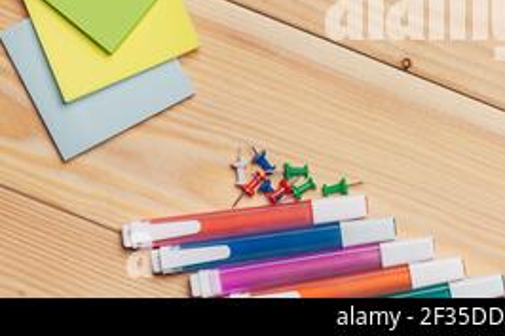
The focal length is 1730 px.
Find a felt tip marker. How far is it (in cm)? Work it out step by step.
Position in the image: (270, 245)
Opposite edges: (152, 262), (393, 228)
Apparent size = √((393 - 152)² + (262 - 228)²) = 243 px
True size ≈ 11.7 cm
Depth = focal length × true size / apparent size = 1730 × 11.7 / 243 = 83.3 cm
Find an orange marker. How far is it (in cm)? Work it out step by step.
Position in the image: (374, 281)
Opposite edges: (253, 297), (464, 270)
Apparent size = √((464 - 253)² + (297 - 270)²) = 213 px
True size ≈ 10.2 cm
Depth = focal length × true size / apparent size = 1730 × 10.2 / 213 = 82.8 cm
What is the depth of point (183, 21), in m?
0.841
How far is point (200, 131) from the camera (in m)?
0.842
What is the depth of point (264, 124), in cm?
84.5
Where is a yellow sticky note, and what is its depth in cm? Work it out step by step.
Position in the image: (99, 63)
Opposite edges: (44, 52), (196, 37)
Apparent size = √((196 - 44)² + (52 - 37)²) = 153 px
True size ≈ 7.4 cm
Depth = focal length × true size / apparent size = 1730 × 7.4 / 153 = 83.7 cm
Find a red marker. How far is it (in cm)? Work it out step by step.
Position in the image: (242, 221)
Opposite edges: (122, 236), (367, 205)
Apparent size = √((367 - 122)² + (236 - 205)²) = 247 px
True size ≈ 11.8 cm
Depth = focal length × true size / apparent size = 1730 × 11.8 / 247 = 82.6 cm
